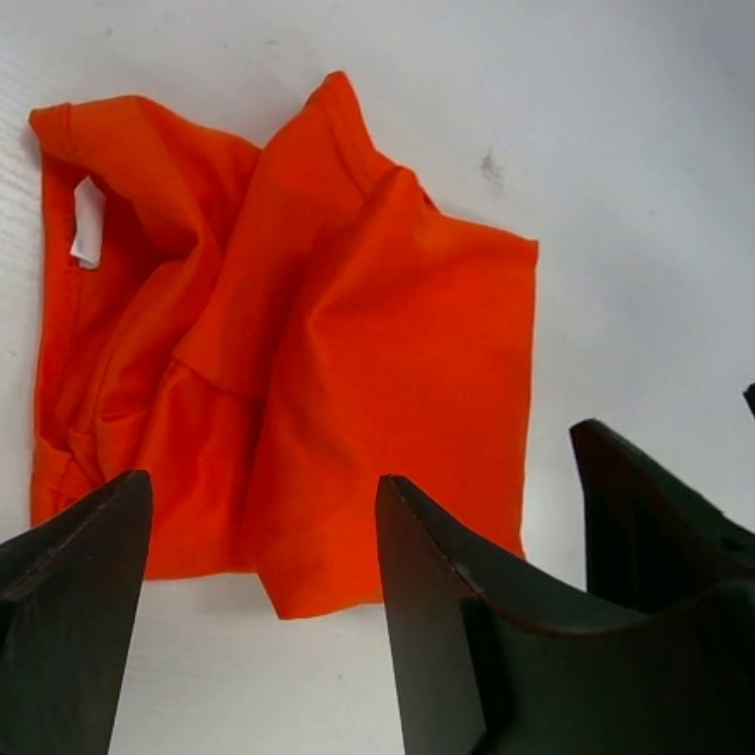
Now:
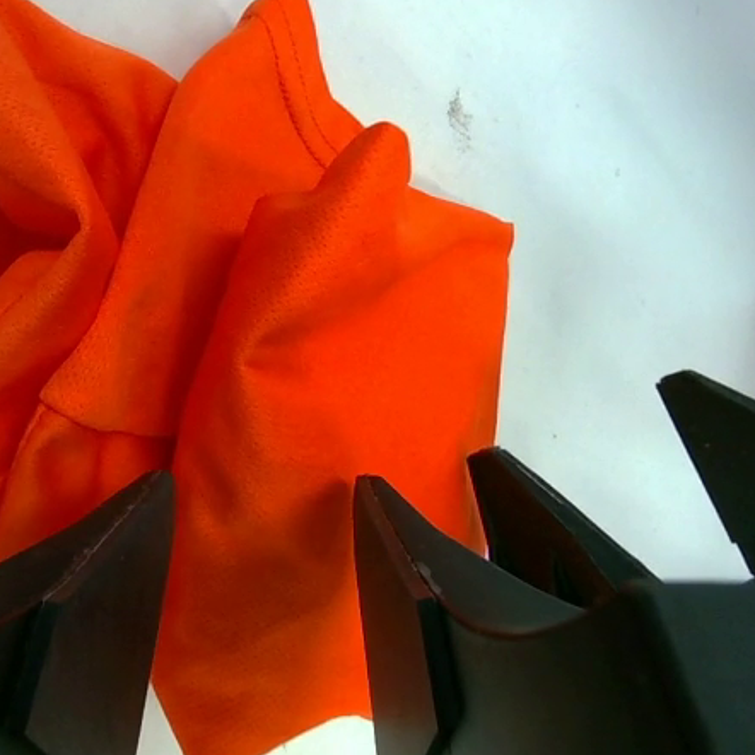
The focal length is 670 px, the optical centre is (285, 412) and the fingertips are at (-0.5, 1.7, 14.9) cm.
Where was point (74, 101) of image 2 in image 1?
[193, 167]
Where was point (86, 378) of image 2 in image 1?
[201, 344]
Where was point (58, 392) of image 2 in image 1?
[183, 352]
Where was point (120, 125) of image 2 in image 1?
[223, 180]
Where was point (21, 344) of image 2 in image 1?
[158, 321]
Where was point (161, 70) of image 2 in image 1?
[250, 143]
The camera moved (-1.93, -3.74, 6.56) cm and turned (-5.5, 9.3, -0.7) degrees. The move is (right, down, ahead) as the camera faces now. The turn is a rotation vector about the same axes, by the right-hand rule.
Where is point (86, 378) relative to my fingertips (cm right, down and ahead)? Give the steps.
Same point in image 1: (201, 344)
Lens distortion: small
Corrected for the turn = (201, 344) rotated by (5.5, -9.3, 0.7) degrees = (86, 273)
Shift in y = 273 - 378 = -105 px
Pixels from centre = 273 - 412 = -139 px
Depth = (focal length * move down - pixels from centre * move ahead) / shift = (670 * (-3.74) - (-139) * 6.56) / (-105) = (-2505.8 - (-911.84)) / (-105) = -1593.96 / (-105) = 15.2 cm
Right of the camera = (x - centre x) * depth / focal length = (86 - 285) * 15.2 / 670 = -4.5 cm
Down from the camera = (y - centre y) * depth / focal length = (378 - 412) * 15.2 / 670 = -0.8 cm
Offset = (right, down, depth) - fingertips = (-4.5, -0.8, 15.2) - (-0.5, 1.7, 14.9) = (-4.0, -2.5, 0.3) cm
Would the fingertips close on that exact spot? no
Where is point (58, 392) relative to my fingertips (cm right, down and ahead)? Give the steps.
Same point in image 1: (183, 352)
Lens distortion: small
Corrected for the turn = (183, 352) rotated by (5.5, -9.3, 0.7) degrees = (67, 281)
Shift in y = 281 - 392 = -111 px
Pixels from centre = 281 - 412 = -131 px
Depth = (focal length * move down - pixels from centre * move ahead) / shift = (670 * (-3.74) - (-131) * 6.56) / (-111) = (-2505.8 - (-859.36)) / (-111) = -1646.44 / (-111) = 14.8 cm
Right of the camera = (x - centre x) * depth / focal length = (58 - 285) * 14.8 / 670 = -5.0 cm
Down from the camera = (y - centre y) * depth / focal length = (392 - 412) * 14.8 / 670 = -0.4 cm
Offset = (right, down, depth) - fingertips = (-5.0, -0.4, 14.8) - (-0.5, 1.7, 14.9) = (-4.5, -2.1, -0.1) cm
Would the fingertips close on that exact spot? no
